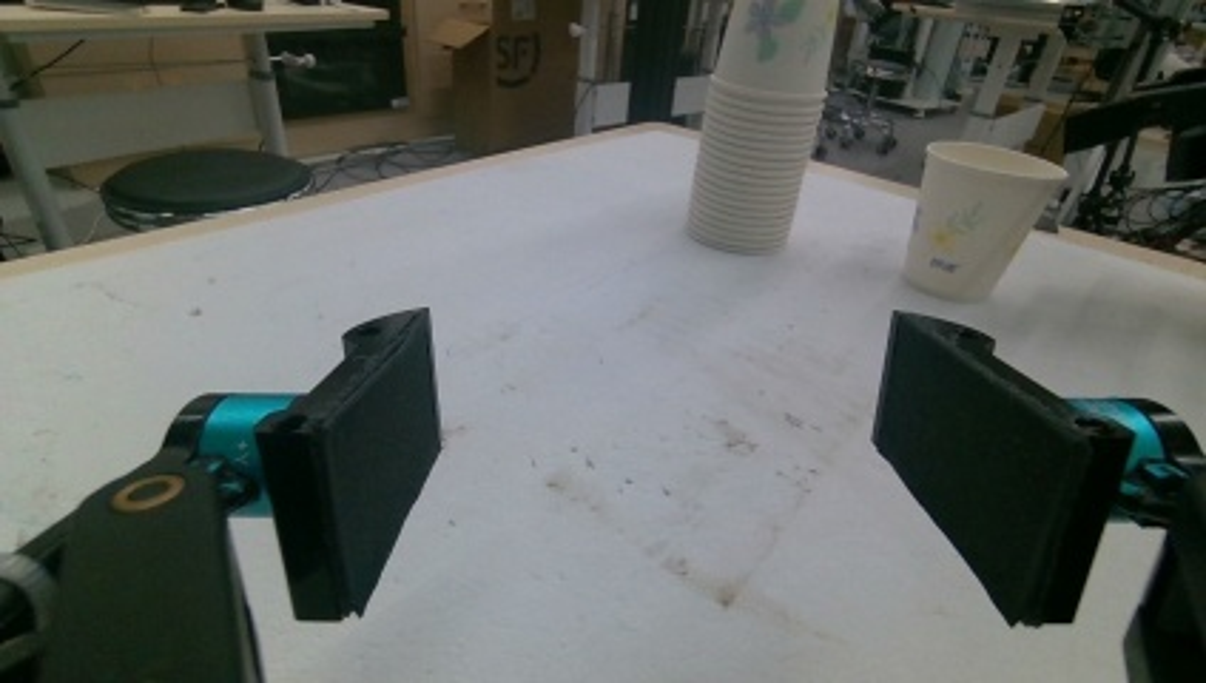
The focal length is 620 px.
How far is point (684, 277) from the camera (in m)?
0.375
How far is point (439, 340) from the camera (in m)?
0.295
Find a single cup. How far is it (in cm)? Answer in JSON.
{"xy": [979, 217], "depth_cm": 34.5}
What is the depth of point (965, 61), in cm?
369.0
